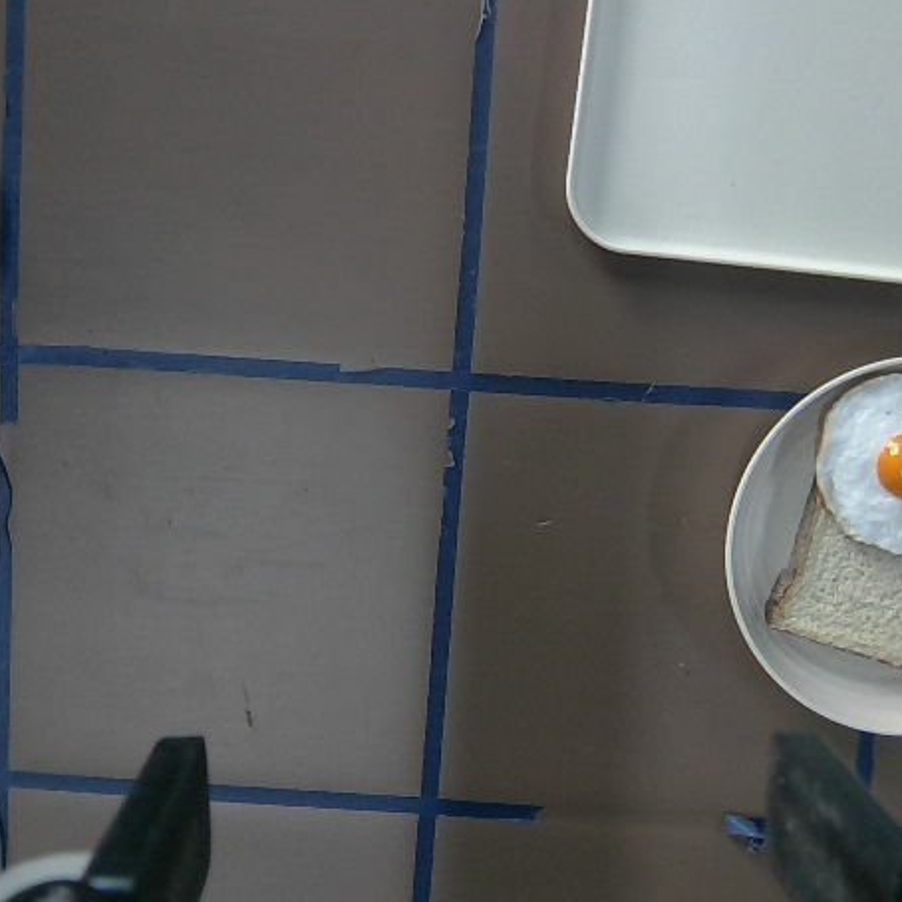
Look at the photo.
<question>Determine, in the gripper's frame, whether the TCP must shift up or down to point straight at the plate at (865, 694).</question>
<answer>down</answer>
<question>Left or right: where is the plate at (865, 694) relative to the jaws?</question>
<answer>right</answer>
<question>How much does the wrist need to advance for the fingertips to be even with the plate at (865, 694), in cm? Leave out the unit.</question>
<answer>31.9</answer>
